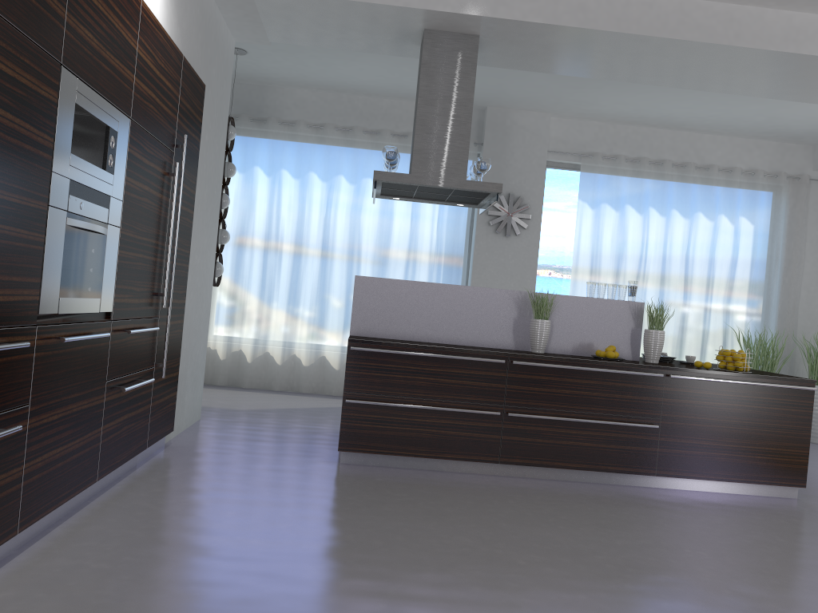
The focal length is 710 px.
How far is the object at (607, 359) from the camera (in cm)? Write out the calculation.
Opposite edges: (590, 357), (626, 360)
Real size ≈ 26.6 cm
Apparent size = √((626 − 590)² + (360 − 357)²) = 36 px
Depth = focal length × real size ÷ apparent size = 710 × 26.6 ÷ 36 = 524.6 cm
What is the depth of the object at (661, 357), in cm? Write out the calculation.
Opposite edges: (641, 356), (675, 358)
Real size ≈ 26.8 cm
Apparent size = √((675 − 641)² + (358 − 356)²) = 34 px
Depth = focal length × real size ÷ apparent size = 710 × 26.8 ÷ 34 = 559.6 cm
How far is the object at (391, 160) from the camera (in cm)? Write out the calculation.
Opposite edges: (389, 145), (393, 171)
Real size ≈ 20.5 cm
Apparent size = √((393 − 389)² + (171 − 145)²) = 26 px
Depth = focal length × real size ÷ apparent size = 710 × 20.5 ÷ 26 = 559.8 cm
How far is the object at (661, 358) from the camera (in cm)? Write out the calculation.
Opposite edges: (640, 357), (675, 359)
Real size ≈ 27.2 cm
Apparent size = √((675 − 640)² + (359 − 357)²) = 35 px
Depth = focal length × real size ÷ apparent size = 710 × 27.2 ÷ 35 = 551.8 cm
